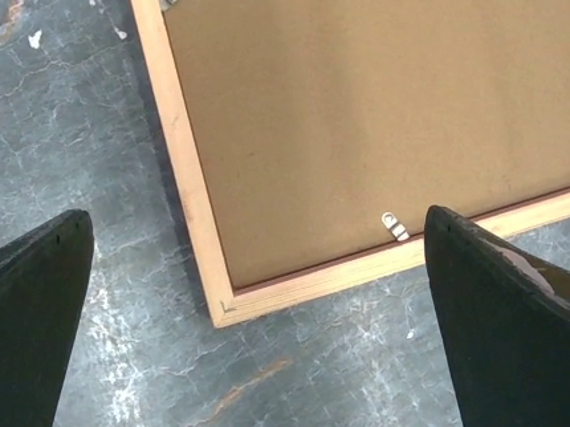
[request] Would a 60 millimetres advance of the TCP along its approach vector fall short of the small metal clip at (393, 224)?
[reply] yes
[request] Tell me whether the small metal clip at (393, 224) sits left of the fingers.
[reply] no
